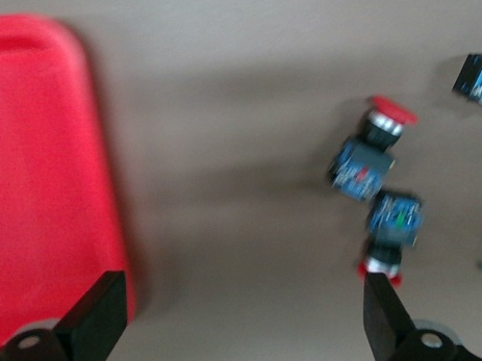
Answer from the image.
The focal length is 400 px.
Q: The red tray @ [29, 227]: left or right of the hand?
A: left
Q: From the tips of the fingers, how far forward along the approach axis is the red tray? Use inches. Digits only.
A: 6.5
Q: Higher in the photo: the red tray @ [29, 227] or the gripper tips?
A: the red tray @ [29, 227]
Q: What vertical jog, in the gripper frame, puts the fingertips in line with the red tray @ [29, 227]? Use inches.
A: down 1.4
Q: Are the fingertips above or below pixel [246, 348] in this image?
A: above
